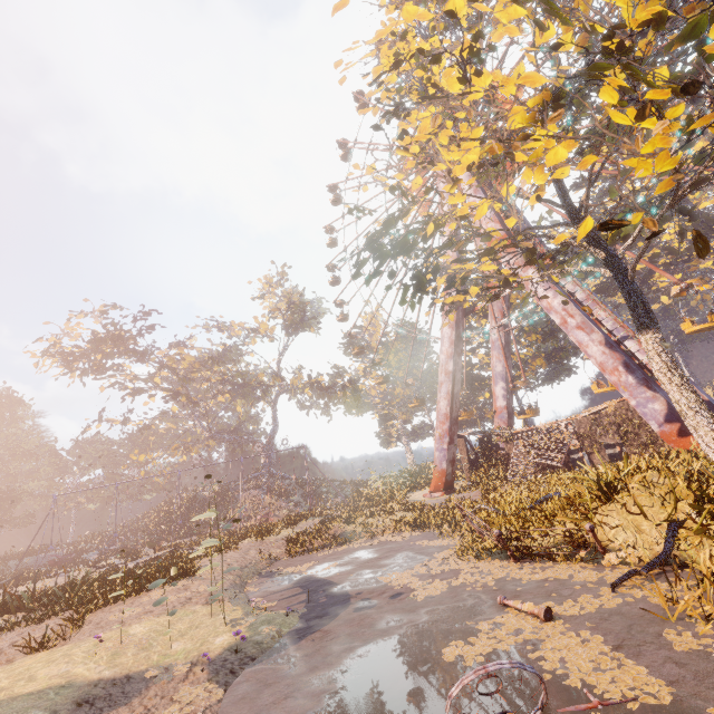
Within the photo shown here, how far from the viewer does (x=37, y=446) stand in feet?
200

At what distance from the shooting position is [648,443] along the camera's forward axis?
18.6 metres

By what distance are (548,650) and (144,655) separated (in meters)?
7.19

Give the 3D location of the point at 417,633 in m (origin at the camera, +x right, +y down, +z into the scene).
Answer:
(1.06, 4.81, 6.21)

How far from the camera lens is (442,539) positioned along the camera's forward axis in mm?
13258

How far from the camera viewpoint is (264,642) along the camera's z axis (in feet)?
22.8

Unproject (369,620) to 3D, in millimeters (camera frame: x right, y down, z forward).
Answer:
(257, 5280, 7145)

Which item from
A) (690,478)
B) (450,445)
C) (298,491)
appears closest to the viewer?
(690,478)

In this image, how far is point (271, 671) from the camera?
5.89 meters

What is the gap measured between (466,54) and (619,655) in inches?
472

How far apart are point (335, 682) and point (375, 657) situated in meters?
0.77

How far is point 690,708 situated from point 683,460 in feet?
50.2

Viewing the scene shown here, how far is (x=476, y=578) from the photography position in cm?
832

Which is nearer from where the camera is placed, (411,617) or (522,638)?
(522,638)

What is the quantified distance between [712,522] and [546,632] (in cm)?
457

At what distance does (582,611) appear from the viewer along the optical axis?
228 inches

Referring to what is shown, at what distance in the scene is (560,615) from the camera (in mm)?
5855

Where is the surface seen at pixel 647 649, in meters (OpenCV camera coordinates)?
(3.69, 3.72, 4.53)

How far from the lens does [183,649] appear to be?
7062 mm

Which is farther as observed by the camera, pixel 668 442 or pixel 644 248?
pixel 668 442

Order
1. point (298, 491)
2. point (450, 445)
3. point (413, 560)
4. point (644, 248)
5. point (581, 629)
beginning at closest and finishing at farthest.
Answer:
point (581, 629) → point (644, 248) → point (413, 560) → point (450, 445) → point (298, 491)

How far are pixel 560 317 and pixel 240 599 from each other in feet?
66.3
